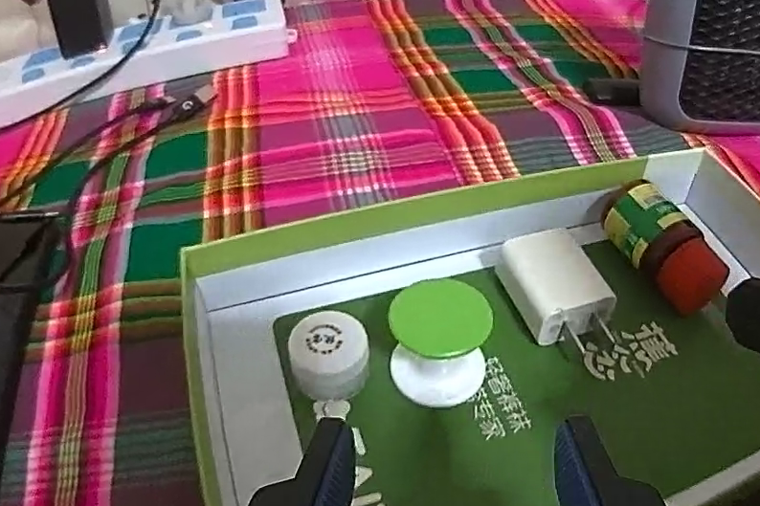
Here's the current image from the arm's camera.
(1) Someone wants to drag the round green cap near (442,319) to the white power strip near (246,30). Do they drag it right or left in the picture?
Solution: Left.
(2) is the white power strip farther from the camera than the round green cap near (442,319) or closer? one word please
Solution: Farther.
(3) Quick one: the round green cap near (442,319) wider than 6 cm? (Y/N)
Solution: N.
